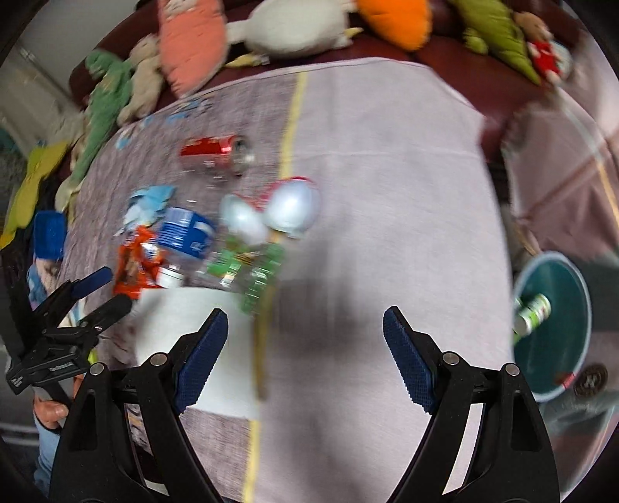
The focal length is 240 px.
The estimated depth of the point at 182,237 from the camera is 22 centimetres.
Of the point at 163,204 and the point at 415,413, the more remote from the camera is the point at 163,204.
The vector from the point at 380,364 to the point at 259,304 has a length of 13 centimetres.
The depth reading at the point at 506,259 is 19 centimetres.
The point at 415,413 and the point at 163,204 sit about 39 centimetres from each other.
